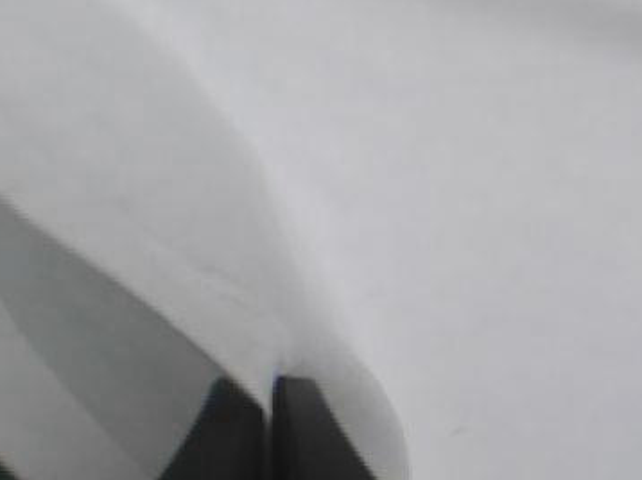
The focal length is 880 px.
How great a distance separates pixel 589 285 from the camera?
0.303 m

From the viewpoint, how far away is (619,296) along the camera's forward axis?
303mm

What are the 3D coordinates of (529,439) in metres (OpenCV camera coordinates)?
(0.068, 0.065, 0.299)

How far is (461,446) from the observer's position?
296 mm

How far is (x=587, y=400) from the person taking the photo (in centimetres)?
30.1

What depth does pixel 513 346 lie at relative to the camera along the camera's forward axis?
0.983 feet

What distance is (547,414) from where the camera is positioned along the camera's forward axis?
300 mm

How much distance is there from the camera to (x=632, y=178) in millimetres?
306

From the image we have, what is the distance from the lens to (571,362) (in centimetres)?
30.1

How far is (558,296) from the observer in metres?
0.302
